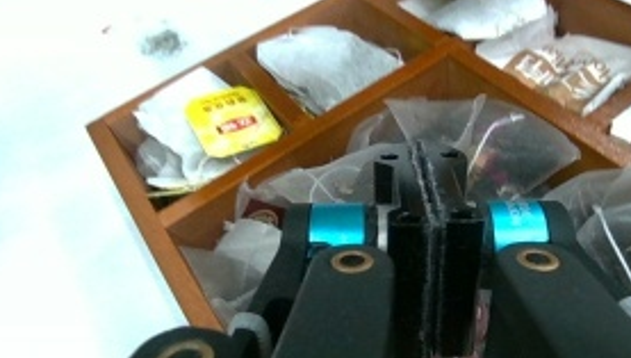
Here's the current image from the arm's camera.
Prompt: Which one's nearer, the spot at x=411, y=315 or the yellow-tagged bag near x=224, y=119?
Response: Of the spot at x=411, y=315 and the yellow-tagged bag near x=224, y=119, the lower depth value goes to the spot at x=411, y=315.

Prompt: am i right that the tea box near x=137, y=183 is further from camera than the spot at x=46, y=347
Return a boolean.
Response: False

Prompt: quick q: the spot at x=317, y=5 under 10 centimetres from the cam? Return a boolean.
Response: False

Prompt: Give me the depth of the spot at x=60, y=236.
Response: The spot at x=60, y=236 sits 24.2 centimetres from the camera.

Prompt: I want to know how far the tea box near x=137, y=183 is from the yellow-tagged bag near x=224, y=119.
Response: In the real scene, the tea box near x=137, y=183 and the yellow-tagged bag near x=224, y=119 are separated by 3.7 centimetres, point to point.

